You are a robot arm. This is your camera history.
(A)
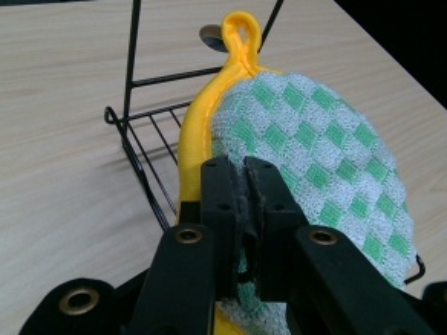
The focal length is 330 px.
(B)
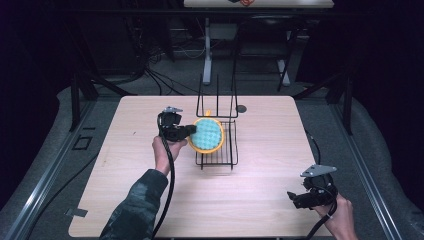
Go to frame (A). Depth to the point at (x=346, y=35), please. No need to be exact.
47 centimetres
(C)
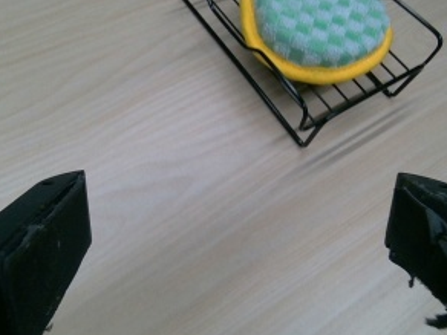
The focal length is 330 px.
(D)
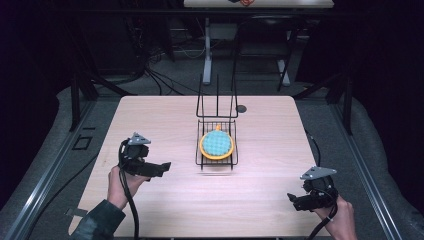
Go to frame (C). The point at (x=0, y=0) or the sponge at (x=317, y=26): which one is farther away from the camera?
the point at (x=0, y=0)
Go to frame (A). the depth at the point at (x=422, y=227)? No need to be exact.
32 centimetres
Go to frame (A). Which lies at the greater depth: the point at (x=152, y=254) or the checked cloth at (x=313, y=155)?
the point at (x=152, y=254)
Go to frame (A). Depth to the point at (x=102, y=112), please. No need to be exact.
28 centimetres
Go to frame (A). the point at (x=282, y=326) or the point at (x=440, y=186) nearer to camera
the point at (x=282, y=326)
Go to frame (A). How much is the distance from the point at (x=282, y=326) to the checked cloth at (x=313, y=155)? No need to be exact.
7 centimetres
